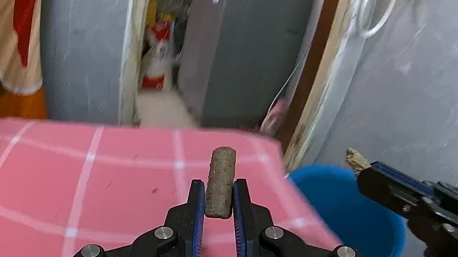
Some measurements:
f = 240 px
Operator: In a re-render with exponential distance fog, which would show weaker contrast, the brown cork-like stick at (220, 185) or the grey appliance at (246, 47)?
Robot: the grey appliance
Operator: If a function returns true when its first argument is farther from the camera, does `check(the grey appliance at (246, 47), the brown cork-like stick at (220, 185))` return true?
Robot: yes
